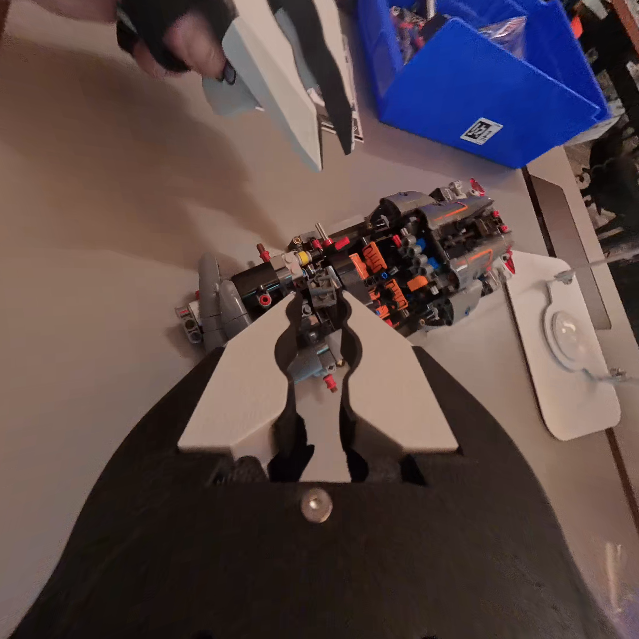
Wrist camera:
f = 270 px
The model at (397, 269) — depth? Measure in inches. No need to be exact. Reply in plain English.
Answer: The distance from the camera to the model at (397, 269) is 8 in.
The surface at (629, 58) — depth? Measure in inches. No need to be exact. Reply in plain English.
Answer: The distance from the camera to the surface at (629, 58) is 53 in.
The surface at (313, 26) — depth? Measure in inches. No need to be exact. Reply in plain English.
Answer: The distance from the camera to the surface at (313, 26) is 5 in.
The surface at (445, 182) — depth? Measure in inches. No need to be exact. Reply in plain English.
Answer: The distance from the camera to the surface at (445, 182) is 13 in.
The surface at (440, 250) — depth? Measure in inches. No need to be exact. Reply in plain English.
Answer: The distance from the camera to the surface at (440, 250) is 8 in.
